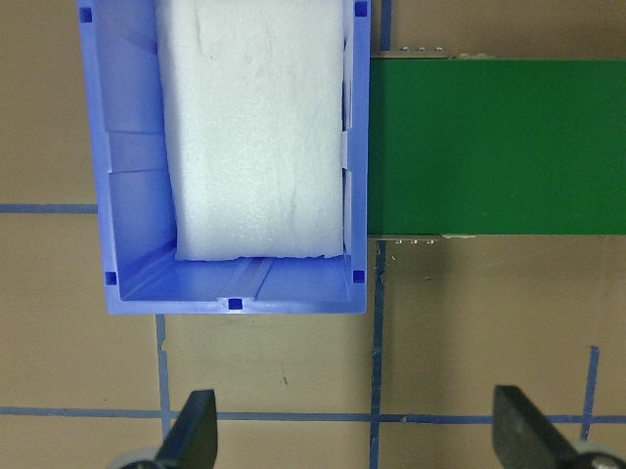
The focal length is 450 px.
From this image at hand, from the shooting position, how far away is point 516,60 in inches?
14.52

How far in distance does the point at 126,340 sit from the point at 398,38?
42.4 centimetres

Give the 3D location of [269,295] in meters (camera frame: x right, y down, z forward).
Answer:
(-0.038, 0.049, 0.355)

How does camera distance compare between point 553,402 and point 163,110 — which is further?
point 553,402

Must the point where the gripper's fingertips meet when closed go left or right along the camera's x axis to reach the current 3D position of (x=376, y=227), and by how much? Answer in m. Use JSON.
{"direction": "right", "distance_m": 0.040}

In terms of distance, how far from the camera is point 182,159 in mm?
417

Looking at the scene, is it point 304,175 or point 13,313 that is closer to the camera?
point 304,175

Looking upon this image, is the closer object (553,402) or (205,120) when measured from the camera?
(205,120)

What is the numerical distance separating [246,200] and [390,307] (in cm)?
19.2

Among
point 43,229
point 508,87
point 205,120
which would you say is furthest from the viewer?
point 43,229

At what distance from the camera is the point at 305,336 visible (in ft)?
1.62

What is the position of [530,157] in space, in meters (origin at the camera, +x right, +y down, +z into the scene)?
(0.180, -0.064, 0.383)

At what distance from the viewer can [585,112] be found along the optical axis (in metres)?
0.38

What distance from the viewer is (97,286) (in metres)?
0.48

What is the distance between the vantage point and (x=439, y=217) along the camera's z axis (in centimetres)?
39.2

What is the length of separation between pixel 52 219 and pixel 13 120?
0.10 m

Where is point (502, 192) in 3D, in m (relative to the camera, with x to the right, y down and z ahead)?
(0.158, -0.035, 0.388)

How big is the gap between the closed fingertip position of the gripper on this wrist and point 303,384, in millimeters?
362

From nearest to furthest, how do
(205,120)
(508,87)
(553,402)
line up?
(508,87) → (205,120) → (553,402)

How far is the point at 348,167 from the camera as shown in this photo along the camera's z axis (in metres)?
0.33

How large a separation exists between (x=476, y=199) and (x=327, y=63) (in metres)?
0.18

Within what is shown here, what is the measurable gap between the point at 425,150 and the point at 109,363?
407mm

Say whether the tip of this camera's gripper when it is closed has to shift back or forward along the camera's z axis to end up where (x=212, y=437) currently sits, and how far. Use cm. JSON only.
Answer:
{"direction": "back", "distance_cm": 1.9}

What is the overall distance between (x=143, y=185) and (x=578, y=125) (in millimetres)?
368

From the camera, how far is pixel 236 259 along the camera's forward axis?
437mm

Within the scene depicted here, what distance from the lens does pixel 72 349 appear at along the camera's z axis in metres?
0.50

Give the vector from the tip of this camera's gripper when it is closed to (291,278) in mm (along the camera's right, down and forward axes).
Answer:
(-34, -20, 228)
